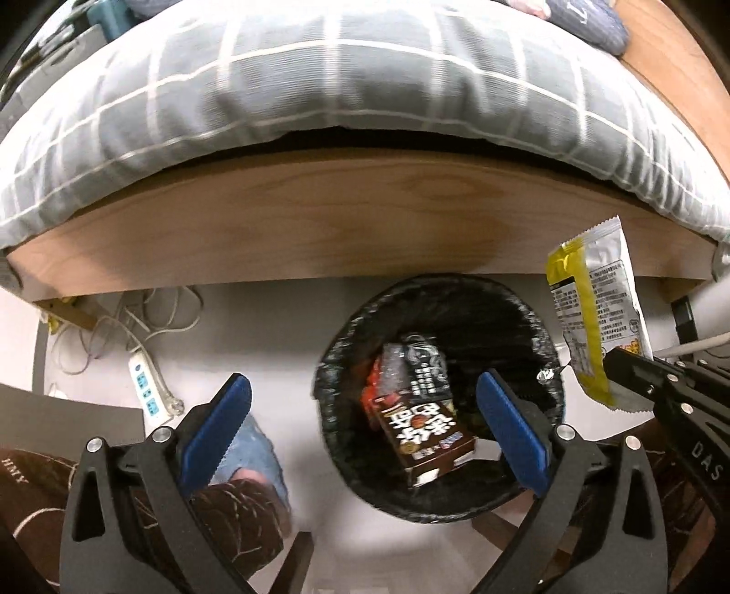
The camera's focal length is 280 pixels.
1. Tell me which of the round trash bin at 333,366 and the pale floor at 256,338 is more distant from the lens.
pale floor
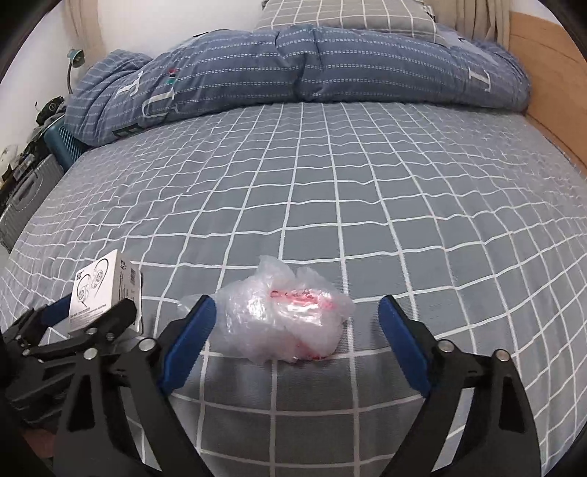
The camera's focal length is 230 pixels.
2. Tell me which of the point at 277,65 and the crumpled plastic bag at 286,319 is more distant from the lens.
point at 277,65
